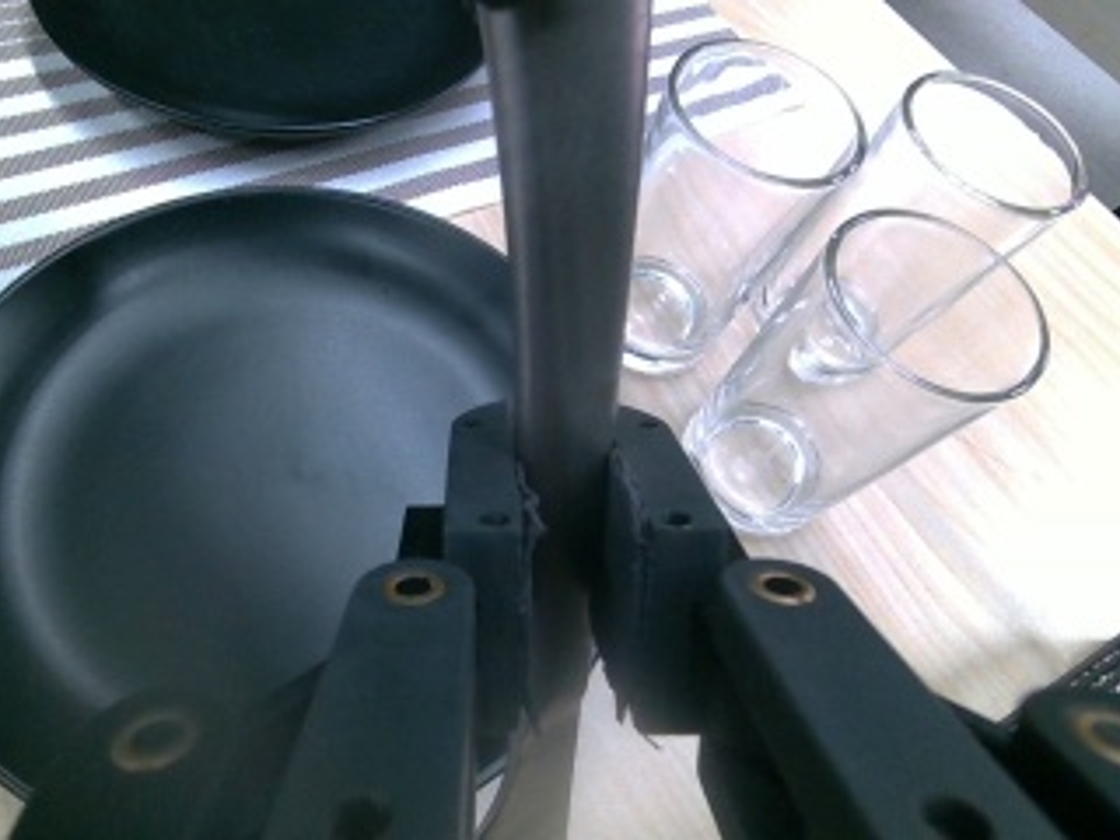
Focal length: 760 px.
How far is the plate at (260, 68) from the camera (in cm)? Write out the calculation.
Actual size ≈ 15.7 cm
Opposite edges: (89, 70), (470, 70)
Apparent size = 470 − 89 = 381 px
Distance = focal length × actual size ÷ apparent size = 760 × 15.7 ÷ 381 = 31.3 cm
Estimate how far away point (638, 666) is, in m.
0.077
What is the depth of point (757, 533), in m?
0.276
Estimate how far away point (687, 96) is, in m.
0.245
